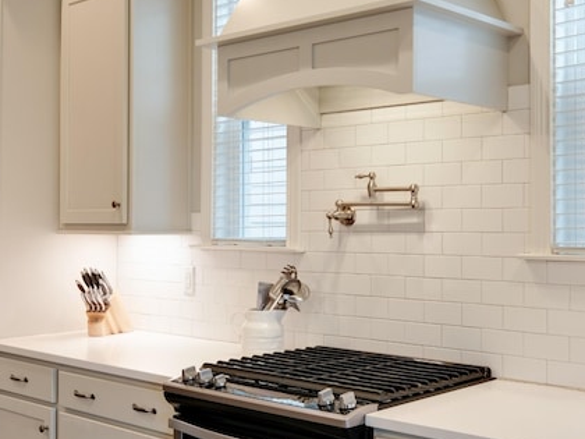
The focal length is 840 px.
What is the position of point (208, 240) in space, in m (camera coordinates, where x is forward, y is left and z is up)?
(3.58, 0.35, -0.09)

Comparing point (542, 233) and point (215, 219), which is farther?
point (215, 219)

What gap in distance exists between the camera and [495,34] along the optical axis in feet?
8.58

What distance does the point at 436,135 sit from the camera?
2.83 m

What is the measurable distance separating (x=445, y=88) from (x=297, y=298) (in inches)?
42.7

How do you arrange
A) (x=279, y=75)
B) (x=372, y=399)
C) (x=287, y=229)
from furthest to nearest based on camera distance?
1. (x=287, y=229)
2. (x=279, y=75)
3. (x=372, y=399)

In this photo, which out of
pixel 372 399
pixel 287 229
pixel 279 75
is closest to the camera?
pixel 372 399

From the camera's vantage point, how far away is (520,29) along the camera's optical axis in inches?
103

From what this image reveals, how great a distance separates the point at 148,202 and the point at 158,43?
0.68 m

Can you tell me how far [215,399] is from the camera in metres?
2.49

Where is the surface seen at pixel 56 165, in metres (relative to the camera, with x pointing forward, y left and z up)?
(3.81, 1.05, 0.24)

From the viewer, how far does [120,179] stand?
3.51 metres

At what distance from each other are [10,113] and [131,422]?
1.49m

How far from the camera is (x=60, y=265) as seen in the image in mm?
3824

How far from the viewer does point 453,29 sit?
2.48 meters

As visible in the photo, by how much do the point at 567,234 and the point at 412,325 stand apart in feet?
2.12

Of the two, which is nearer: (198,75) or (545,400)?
(545,400)

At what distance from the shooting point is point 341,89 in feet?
10.2

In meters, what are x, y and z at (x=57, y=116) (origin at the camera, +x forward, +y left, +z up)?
(3.81, 1.04, 0.46)

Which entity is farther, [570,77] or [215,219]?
[215,219]

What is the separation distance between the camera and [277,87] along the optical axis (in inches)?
107

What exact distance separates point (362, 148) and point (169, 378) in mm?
1055

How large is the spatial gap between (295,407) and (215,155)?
158 centimetres
